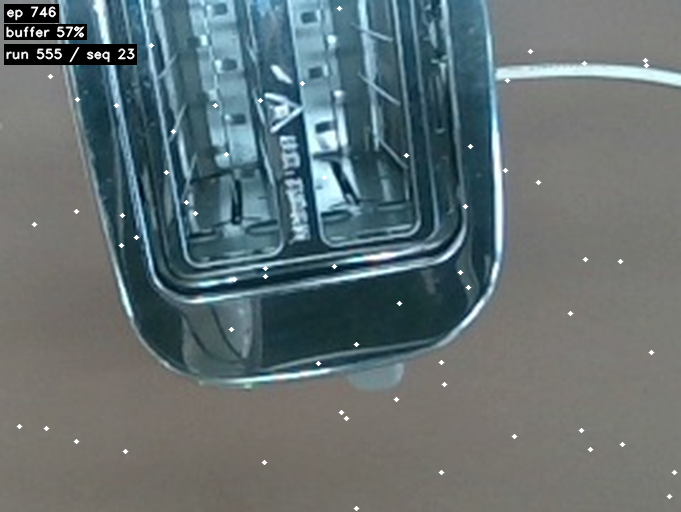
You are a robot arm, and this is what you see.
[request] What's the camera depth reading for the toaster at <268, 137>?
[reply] Measured from the camera, the toaster at <268, 137> is 36.1 cm away.
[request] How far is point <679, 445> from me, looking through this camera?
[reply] The distance between the lens and point <679, 445> is 62.1 cm.
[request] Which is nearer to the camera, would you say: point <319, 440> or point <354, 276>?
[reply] Between point <319, 440> and point <354, 276>, the one that comes first in depth is point <354, 276>.
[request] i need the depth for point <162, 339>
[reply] The distance between the lens and point <162, 339> is 37.3 cm.
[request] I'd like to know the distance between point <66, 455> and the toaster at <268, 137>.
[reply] The real-world distance between point <66, 455> and the toaster at <268, 137> is approximately 30.5 cm.
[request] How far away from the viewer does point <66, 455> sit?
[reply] The distance between the lens and point <66, 455> is 57.8 cm.
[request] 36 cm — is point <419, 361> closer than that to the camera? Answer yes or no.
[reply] No
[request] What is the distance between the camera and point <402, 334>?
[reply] Measured from the camera, point <402, 334> is 38.5 cm away.
